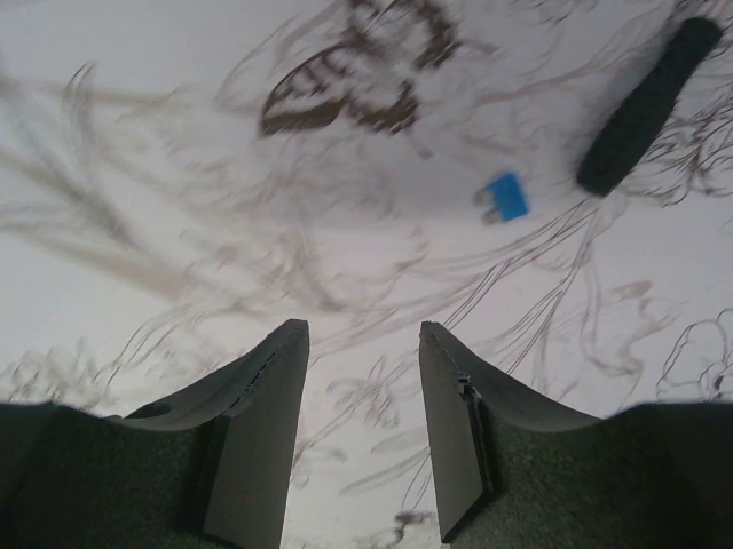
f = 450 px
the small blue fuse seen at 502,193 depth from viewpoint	19 cm.
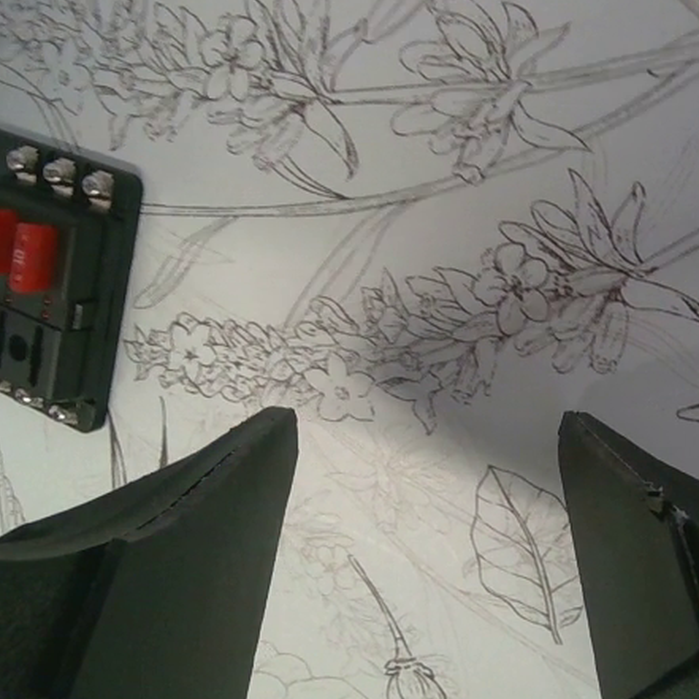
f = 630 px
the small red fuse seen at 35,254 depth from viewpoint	17 cm.
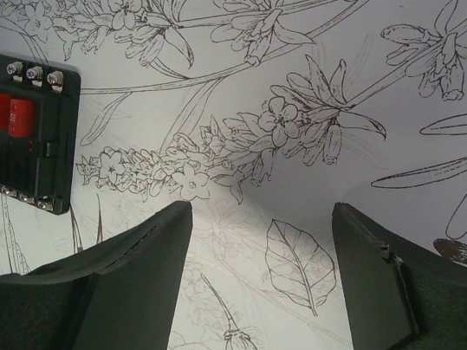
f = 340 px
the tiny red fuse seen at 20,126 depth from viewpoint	17 cm.
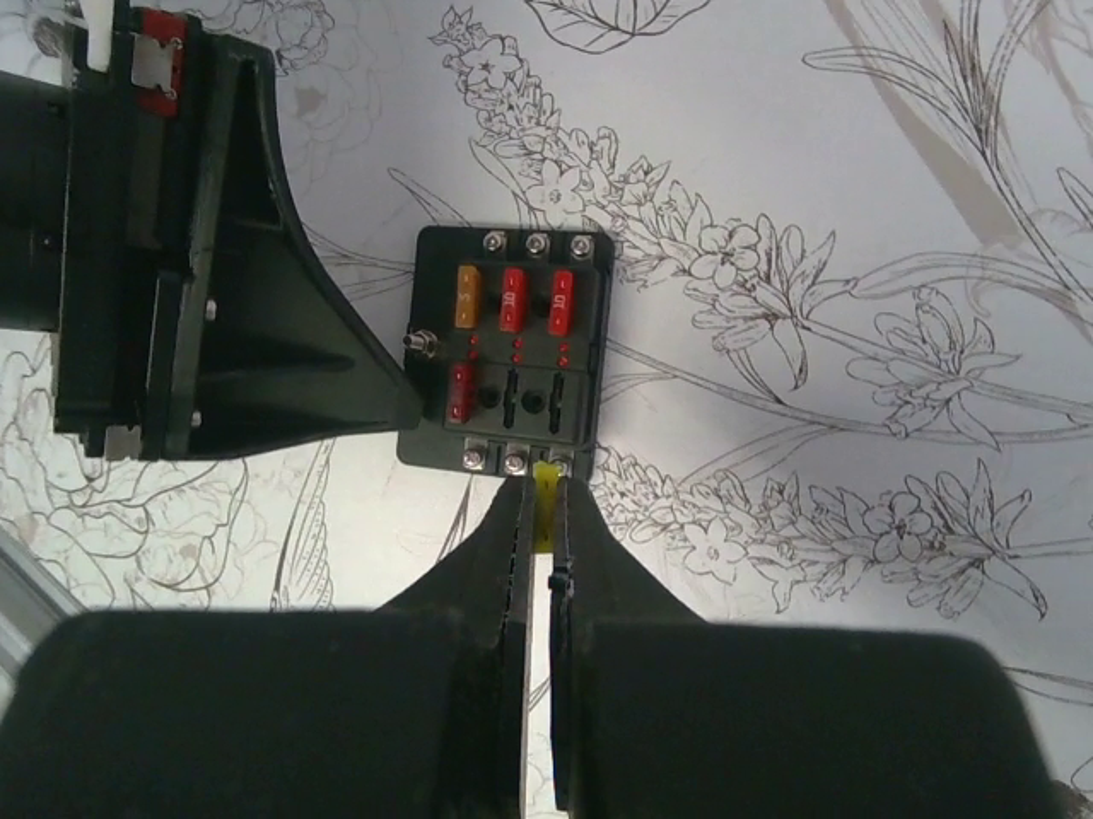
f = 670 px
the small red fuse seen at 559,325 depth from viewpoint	21 cm.
